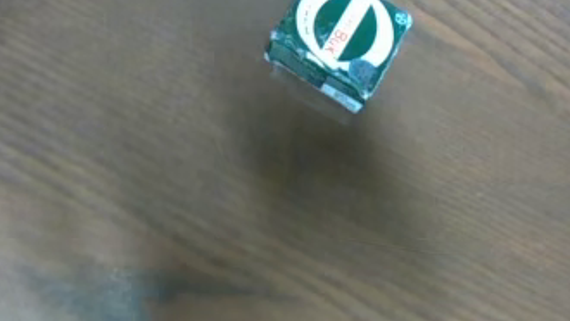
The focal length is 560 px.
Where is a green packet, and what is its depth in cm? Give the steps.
Pixel: (342, 28)
Endpoints: (291, 7), (388, 66)
Size in the image = √((388 − 291)² + (66 − 7)²) = 114 px
Actual size ≈ 6.2 cm
Depth = focal length × actual size ÷ size in the image = 560 × 6.2 ÷ 114 = 30.5 cm
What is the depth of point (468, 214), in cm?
33.1
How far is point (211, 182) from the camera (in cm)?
28.9
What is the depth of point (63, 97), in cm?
27.7
